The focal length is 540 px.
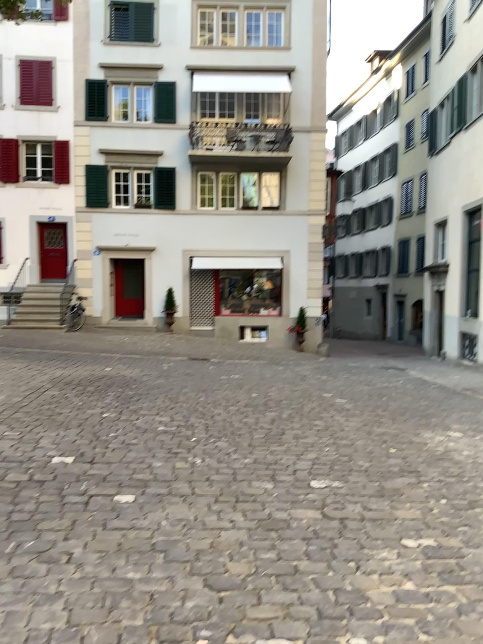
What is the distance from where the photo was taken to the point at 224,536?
115 inches

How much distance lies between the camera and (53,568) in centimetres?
245

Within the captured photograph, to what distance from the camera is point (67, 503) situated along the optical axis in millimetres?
3229

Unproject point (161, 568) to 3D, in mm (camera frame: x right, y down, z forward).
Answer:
(-374, 1193, 2520)

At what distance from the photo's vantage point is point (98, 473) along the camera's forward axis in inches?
150

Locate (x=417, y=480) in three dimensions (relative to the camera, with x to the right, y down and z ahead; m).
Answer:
(1.30, 1.22, 3.94)

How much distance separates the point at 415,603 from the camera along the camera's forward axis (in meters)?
2.35

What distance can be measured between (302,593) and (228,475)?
62.3 inches

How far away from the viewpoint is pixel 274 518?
3.20 m

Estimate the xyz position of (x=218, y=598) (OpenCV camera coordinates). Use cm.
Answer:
(-9, 123, 233)

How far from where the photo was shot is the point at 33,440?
442 centimetres

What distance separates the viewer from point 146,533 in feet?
9.45

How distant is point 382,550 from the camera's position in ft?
9.32

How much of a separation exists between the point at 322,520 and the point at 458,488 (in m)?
1.21
